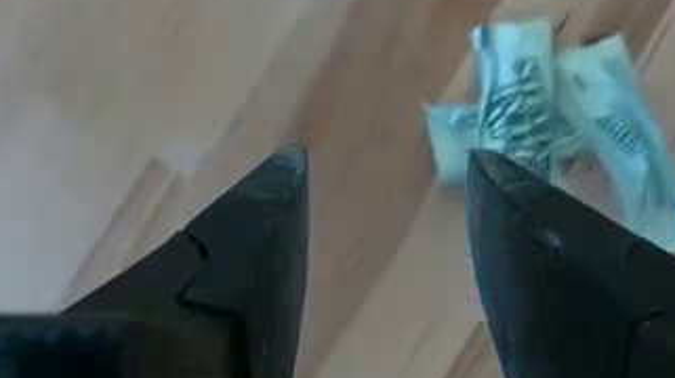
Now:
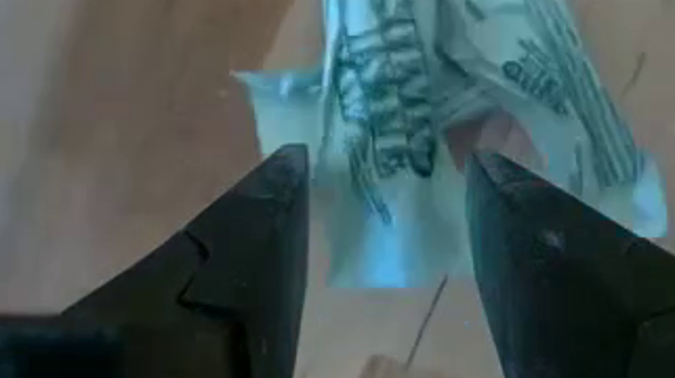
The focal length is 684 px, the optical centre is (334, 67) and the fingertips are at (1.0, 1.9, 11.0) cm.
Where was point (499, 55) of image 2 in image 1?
[594, 112]
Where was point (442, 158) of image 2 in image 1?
[556, 176]
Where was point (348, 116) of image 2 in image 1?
[494, 137]
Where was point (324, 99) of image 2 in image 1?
[479, 128]
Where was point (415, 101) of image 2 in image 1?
[540, 130]
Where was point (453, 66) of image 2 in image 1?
[562, 117]
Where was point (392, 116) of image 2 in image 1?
[524, 138]
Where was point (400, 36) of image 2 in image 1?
[532, 88]
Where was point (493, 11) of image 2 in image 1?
[591, 83]
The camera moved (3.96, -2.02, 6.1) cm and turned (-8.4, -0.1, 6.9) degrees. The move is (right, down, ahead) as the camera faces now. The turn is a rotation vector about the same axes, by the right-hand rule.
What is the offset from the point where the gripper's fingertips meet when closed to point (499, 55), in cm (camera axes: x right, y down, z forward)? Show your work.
Same point in image 1: (594, 112)
Lens distortion: small
Corrected for the turn = (594, 112) rotated by (8.4, 0.1, -6.9) degrees = (594, -20)
Disparity in x = 594 - 499 = 95 px
Pixels from centre = 594 - 334 = 260 px
Depth = (focal length * move right - pixels from centre * move ahead) / disparity = (684 * 3.96 - 260 * 6.1) / 95 = (2708.64 - 1586) / 95 = 1122.64 / 95 = 11.8 cm
Right of the camera = (x - centre x) * depth / focal length = (499 - 334) * 11.8 / 684 = 2.8 cm
Down from the camera = (y - centre y) * depth / focal length = (55 - 67) * 11.8 / 684 = -0.2 cm
Offset = (right, down, depth) - fingertips = (2.8, -0.2, 11.8) - (1.0, 1.9, 11.0) = (1.8, -2.1, 0.8) cm
Between the fingers? no
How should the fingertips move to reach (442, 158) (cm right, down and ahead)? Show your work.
Same point in image 1: (556, 176)
Lens distortion: small
Corrected for the turn = (556, 176) rotated by (8.4, 0.1, -6.9) degrees = (561, 48)
Disparity in x = 561 - 442 = 119 px
Pixels from centre = 561 - 334 = 227 px
Depth = (focal length * move right - pixels from centre * move ahead) / disparity = (684 * 3.96 - 227 * 6.1) / 119 = (2708.64 - 1384.7) / 119 = 1323.94 / 119 = 11.1 cm
Right of the camera = (x - centre x) * depth / focal length = (442 - 334) * 11.1 / 684 = 1.8 cm
Down from the camera = (y - centre y) * depth / focal length = (158 - 67) * 11.1 / 684 = 1.5 cm
Offset = (right, down, depth) - fingertips = (1.8, 1.5, 11.1) - (1.0, 1.9, 11.0) = (0.8, -0.4, 0.1) cm
Between the fingers? yes
